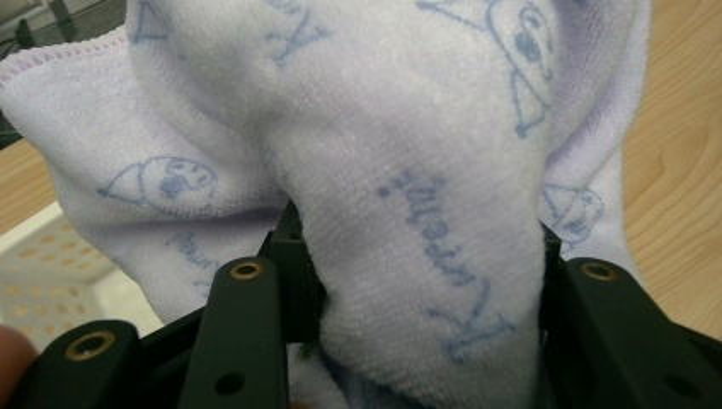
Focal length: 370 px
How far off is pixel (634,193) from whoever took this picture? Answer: Close to 11.8in.
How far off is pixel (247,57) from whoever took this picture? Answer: Close to 2.7in.
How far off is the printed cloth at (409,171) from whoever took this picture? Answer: Close to 2.5in.
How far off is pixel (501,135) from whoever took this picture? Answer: Close to 2.5in.
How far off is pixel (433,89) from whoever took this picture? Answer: Close to 2.4in.
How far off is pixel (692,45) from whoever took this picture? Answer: Close to 13.3in.
